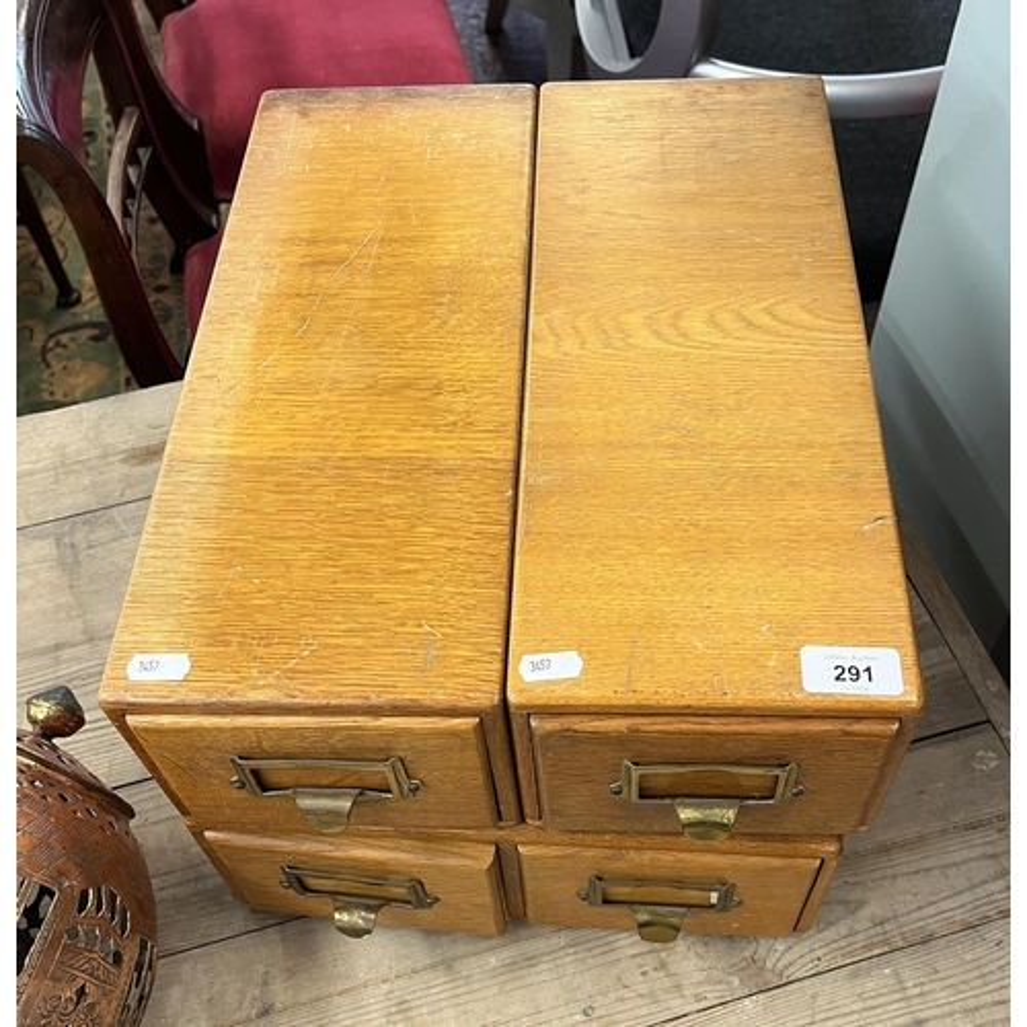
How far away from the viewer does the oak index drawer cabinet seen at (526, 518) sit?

73.5 centimetres

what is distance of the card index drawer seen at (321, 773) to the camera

72.7 centimetres

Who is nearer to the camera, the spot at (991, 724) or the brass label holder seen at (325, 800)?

the brass label holder seen at (325, 800)

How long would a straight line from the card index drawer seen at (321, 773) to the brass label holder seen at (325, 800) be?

1.3 centimetres

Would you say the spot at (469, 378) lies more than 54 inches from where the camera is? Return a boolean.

false

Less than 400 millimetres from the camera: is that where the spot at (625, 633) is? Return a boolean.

false

